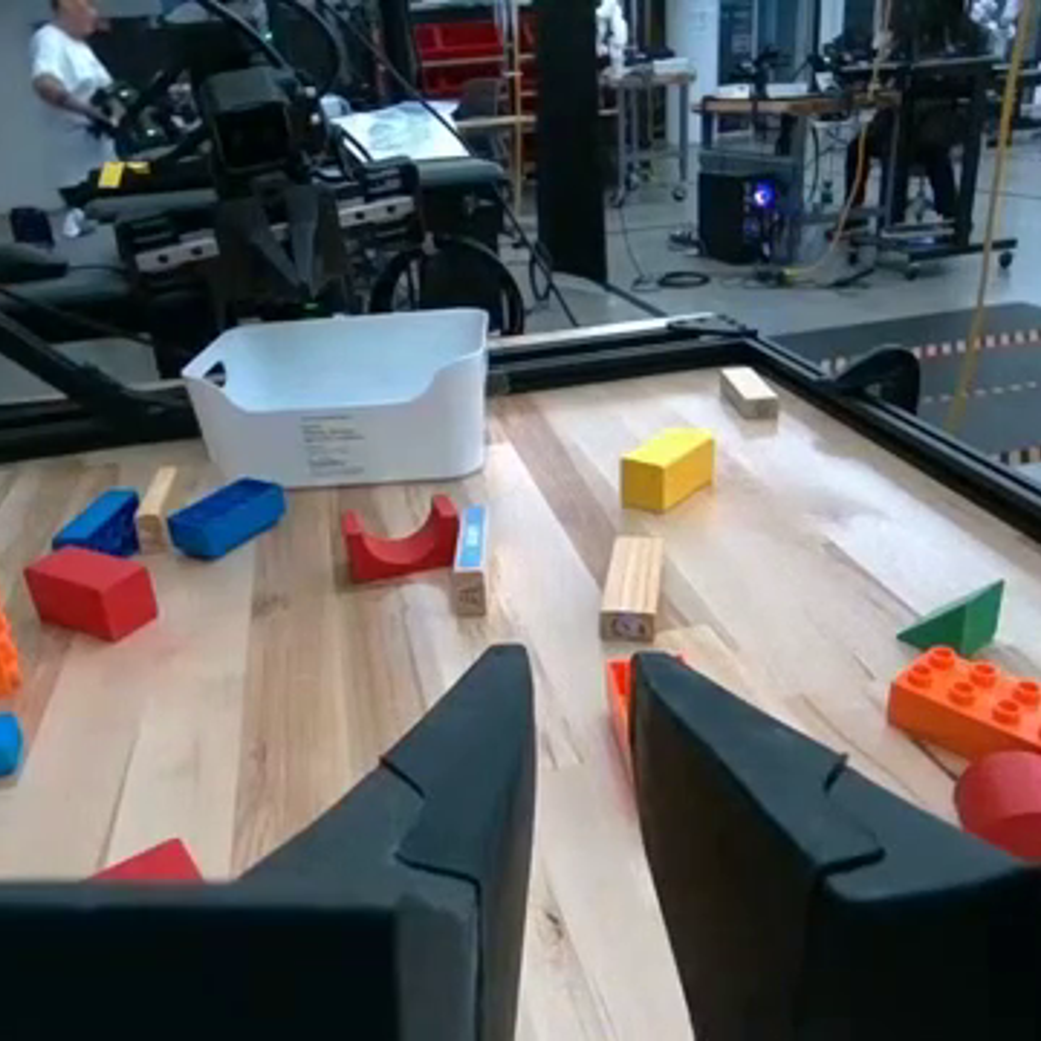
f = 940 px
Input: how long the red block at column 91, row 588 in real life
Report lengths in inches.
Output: Around 3 inches.
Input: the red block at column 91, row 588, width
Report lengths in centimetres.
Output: Around 4 centimetres.
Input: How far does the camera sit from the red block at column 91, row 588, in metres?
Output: Around 0.45 metres.
